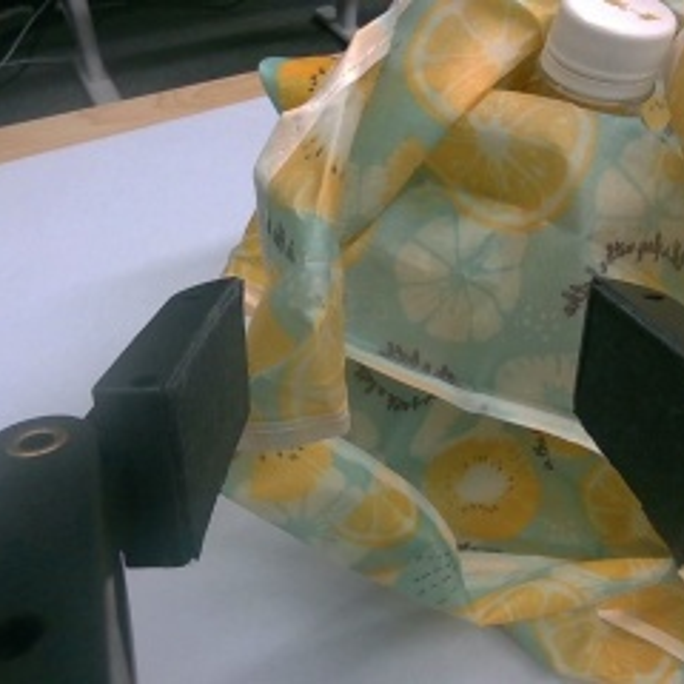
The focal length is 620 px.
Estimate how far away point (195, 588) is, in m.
0.219
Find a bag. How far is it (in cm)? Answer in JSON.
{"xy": [483, 286], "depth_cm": 16.7}
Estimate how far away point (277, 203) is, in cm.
11.6
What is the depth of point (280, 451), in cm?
14.6
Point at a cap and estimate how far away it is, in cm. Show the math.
Position in the image: (614, 35)
Edges: (542, 51), (668, 51)
Apparent size = 668 − 542 = 126 px
True size ≈ 3.1 cm
Distance from the camera = focal length × true size / apparent size = 620 × 3.1 / 126 = 15.3 cm
